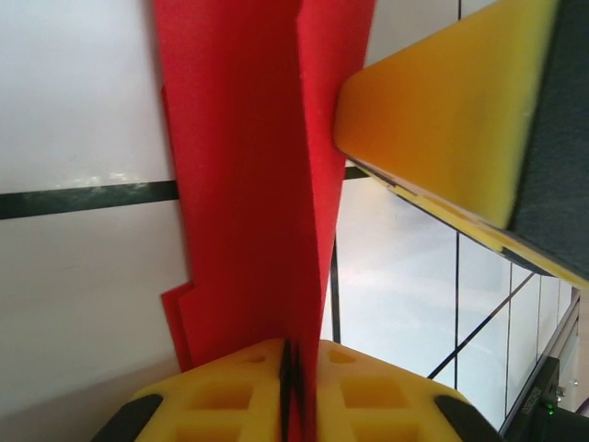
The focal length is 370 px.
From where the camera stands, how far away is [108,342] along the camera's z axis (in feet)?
0.224

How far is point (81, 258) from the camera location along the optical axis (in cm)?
6.4

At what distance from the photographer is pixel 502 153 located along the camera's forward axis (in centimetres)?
5.3

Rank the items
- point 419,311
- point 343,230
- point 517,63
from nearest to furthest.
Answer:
point 517,63, point 343,230, point 419,311

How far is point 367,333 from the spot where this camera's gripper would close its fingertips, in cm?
4.6

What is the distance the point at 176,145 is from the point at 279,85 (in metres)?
0.025

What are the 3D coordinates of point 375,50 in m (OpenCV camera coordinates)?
(0.028, -0.059, 0.123)

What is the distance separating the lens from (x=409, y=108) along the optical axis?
6.4cm

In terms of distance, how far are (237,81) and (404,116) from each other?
36mm

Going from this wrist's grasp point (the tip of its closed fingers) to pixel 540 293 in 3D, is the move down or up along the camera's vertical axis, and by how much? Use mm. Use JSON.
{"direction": "down", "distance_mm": 32}

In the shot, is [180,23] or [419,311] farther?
[419,311]

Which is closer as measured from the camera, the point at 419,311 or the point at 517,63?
the point at 517,63

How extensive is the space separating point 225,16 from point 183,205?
4.0cm

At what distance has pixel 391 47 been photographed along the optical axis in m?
0.130

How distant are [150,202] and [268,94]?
0.034 meters

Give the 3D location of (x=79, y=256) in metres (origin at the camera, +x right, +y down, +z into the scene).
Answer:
(-0.038, 0.006, 0.064)

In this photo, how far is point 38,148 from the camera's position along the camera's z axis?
2.31 inches

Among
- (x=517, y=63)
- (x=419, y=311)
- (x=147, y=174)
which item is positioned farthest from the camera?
(x=419, y=311)

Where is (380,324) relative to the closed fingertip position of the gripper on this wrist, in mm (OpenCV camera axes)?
(32, 4, 44)

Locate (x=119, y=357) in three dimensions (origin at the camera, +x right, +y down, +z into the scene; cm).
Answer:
(-3.4, 2.6, 7.0)

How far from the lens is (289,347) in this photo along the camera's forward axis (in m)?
0.084

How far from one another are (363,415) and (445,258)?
0.443 ft

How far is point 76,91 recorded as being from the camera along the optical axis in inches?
2.44

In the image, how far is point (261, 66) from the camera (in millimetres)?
78

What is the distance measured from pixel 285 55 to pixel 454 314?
164mm

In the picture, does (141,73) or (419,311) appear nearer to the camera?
(141,73)

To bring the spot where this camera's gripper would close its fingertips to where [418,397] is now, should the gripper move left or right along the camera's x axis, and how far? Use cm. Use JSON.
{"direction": "right", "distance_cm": 2.0}
